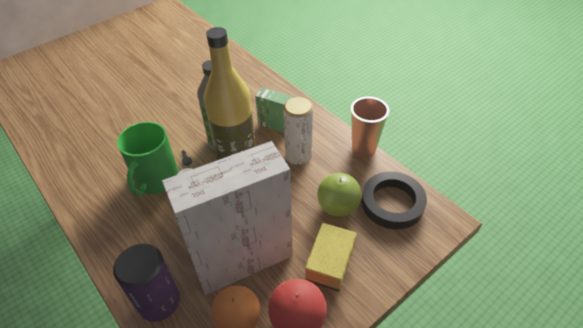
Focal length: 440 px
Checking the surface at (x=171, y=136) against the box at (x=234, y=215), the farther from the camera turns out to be the surface at (x=171, y=136).
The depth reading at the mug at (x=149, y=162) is 76.7 centimeters.
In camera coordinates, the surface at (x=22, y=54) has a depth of 113.8 centimeters.
